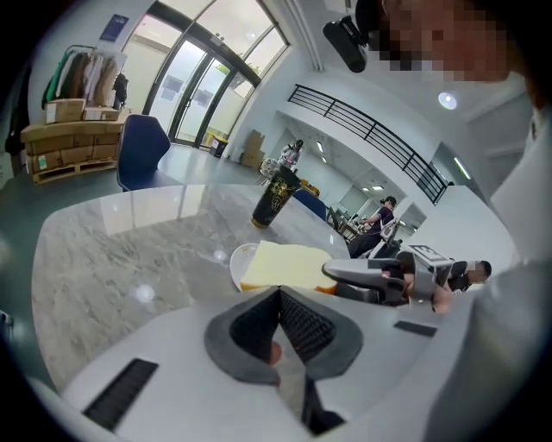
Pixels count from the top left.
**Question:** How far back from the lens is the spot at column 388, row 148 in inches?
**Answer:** about 109.9in

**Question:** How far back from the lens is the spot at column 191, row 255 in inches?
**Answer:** about 8.2in

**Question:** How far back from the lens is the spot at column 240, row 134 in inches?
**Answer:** about 138.0in

